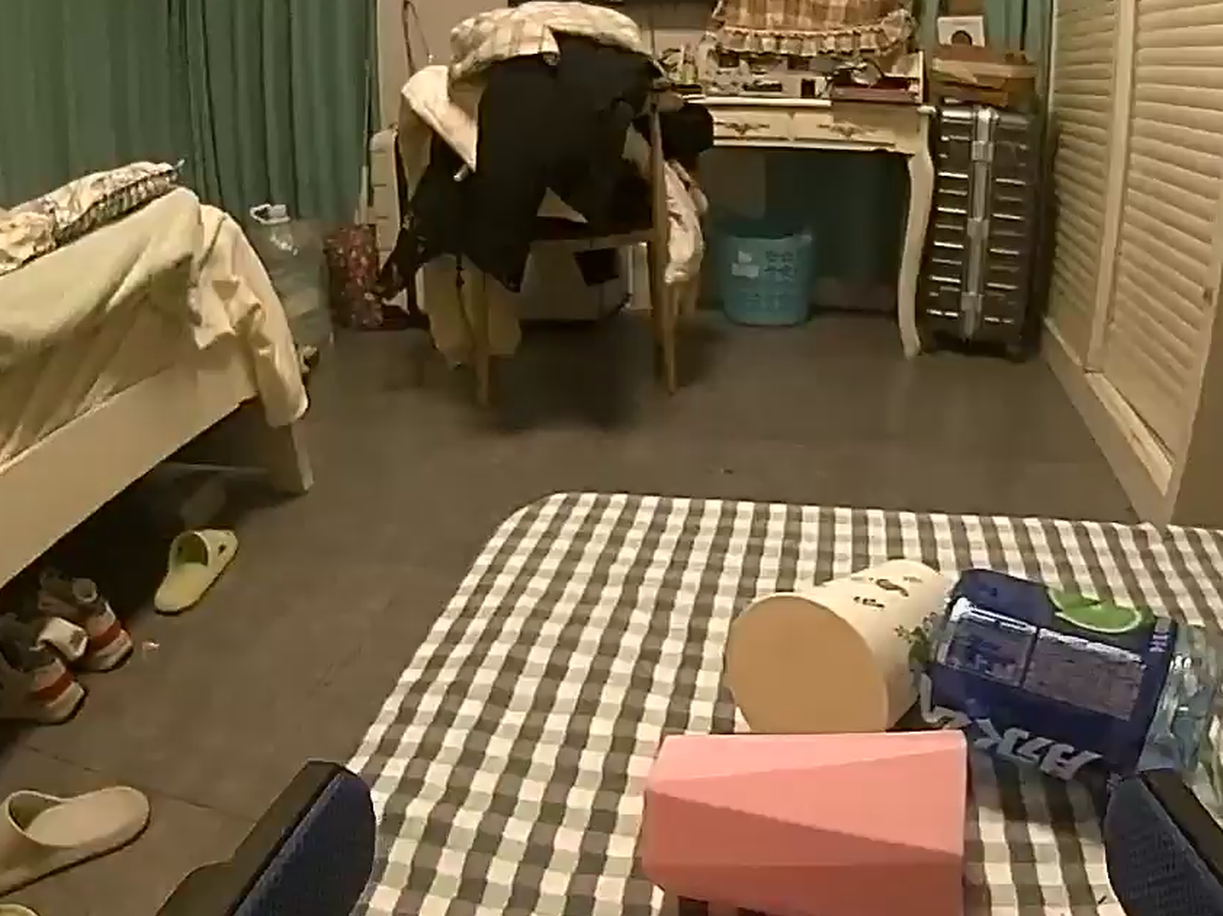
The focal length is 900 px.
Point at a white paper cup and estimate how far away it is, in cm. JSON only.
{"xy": [822, 655], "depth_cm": 31.5}
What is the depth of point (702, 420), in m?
2.050
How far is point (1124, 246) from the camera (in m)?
1.839
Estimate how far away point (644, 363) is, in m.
2.374
